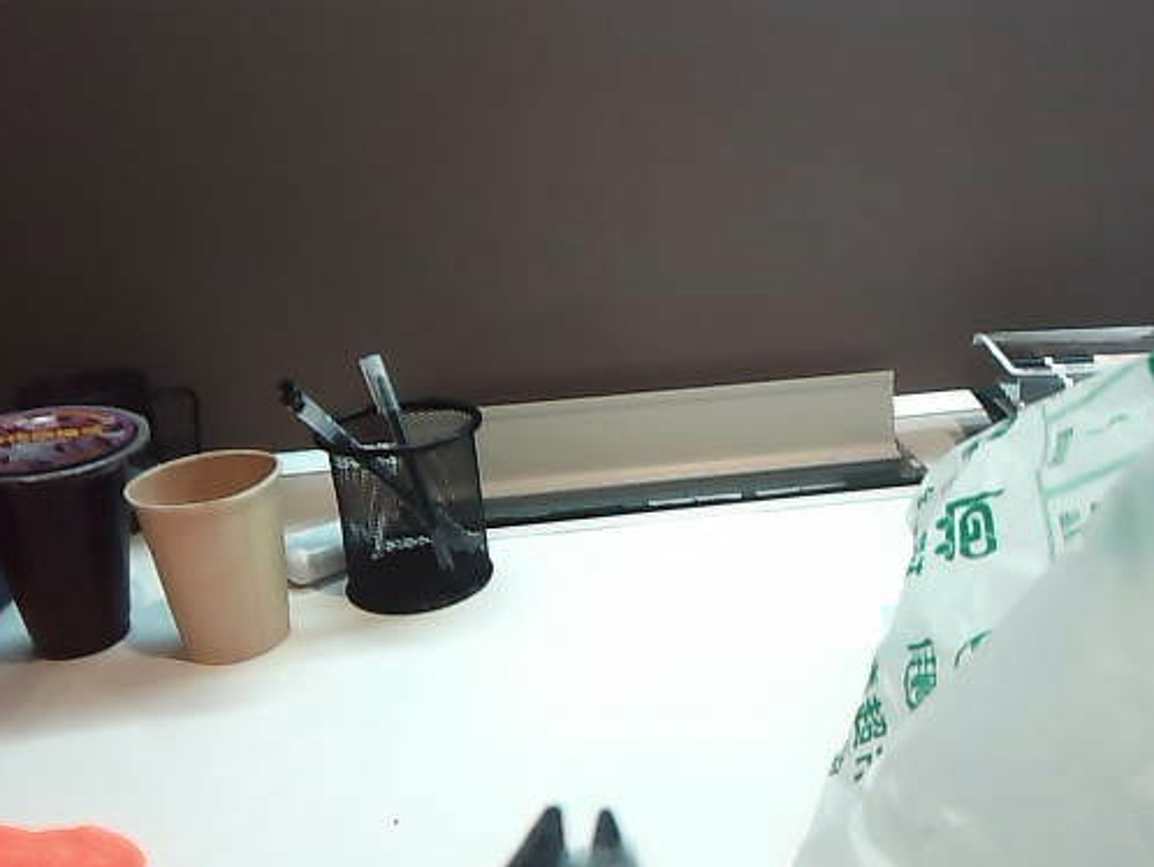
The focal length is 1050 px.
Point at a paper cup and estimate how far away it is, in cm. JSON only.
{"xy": [207, 506], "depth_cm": 50.4}
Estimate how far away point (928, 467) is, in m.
0.744
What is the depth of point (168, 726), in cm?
49.0
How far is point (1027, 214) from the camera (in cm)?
79.0
